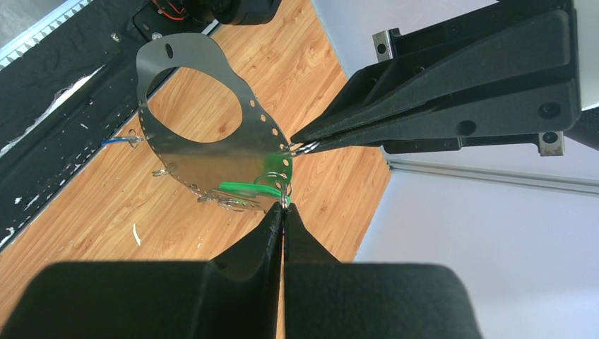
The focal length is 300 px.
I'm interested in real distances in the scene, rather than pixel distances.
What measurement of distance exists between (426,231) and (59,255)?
2.745 feet

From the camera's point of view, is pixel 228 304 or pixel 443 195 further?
pixel 443 195

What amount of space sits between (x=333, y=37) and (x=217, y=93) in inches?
15.23

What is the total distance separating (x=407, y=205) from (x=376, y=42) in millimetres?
835

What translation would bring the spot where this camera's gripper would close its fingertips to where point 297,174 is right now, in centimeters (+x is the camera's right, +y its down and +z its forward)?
(0.8, -0.4, 52.1)

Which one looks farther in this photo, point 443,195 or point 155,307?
point 443,195

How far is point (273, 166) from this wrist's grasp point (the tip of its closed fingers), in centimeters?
2.4

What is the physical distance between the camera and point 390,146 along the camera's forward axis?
0.677 ft

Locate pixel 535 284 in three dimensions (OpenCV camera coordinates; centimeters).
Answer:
(53.9, 26.3, 67.9)

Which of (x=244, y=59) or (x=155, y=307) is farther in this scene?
(x=244, y=59)

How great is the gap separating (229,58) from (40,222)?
34.8 cm

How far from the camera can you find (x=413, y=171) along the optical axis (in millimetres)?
1014

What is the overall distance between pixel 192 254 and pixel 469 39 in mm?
481

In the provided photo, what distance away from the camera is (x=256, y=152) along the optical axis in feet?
0.536

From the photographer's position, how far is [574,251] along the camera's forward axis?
2.240ft

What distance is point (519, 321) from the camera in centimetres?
65.4

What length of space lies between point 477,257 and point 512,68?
0.782m

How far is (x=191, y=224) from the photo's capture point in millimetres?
492

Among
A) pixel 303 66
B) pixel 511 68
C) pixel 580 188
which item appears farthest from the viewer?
pixel 580 188

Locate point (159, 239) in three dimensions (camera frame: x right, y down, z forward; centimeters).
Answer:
(-20.6, 10.7, 45.4)

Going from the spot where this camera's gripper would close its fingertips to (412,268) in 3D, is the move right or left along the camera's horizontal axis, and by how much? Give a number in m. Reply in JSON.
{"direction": "right", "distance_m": 0.019}

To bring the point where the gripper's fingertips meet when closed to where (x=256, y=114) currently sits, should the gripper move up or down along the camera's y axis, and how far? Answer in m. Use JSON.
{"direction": "up", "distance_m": 0.047}

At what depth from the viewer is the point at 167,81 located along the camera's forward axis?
17.18 inches

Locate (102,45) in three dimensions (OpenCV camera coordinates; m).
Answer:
(-0.238, -0.149, 0.368)

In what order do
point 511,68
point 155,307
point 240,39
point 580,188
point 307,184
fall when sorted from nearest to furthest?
point 155,307, point 511,68, point 240,39, point 307,184, point 580,188

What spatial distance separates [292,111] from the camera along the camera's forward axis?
0.634 meters

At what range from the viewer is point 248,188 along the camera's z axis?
16.9 cm
